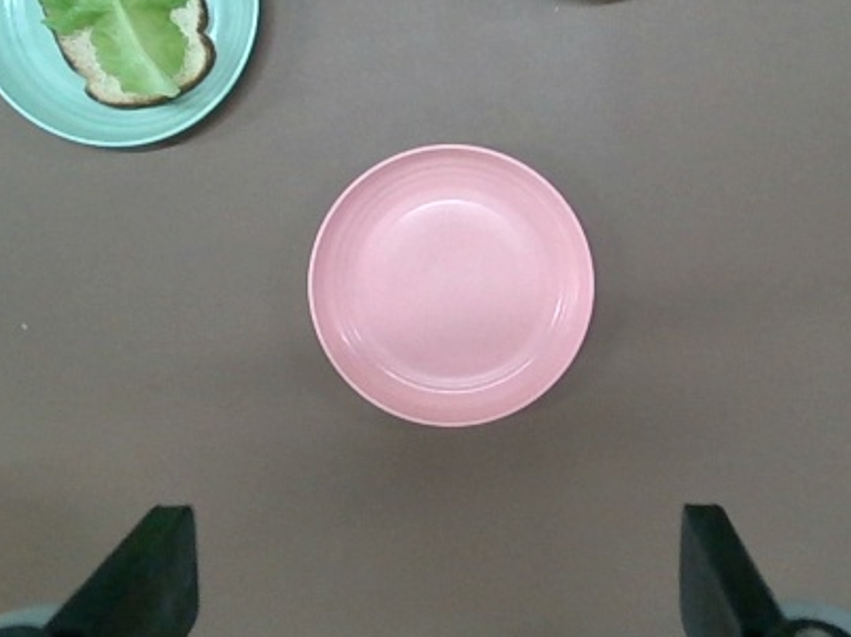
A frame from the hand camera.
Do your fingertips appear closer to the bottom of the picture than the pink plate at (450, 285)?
yes
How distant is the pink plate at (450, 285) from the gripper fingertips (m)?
0.420
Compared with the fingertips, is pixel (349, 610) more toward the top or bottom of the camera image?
bottom
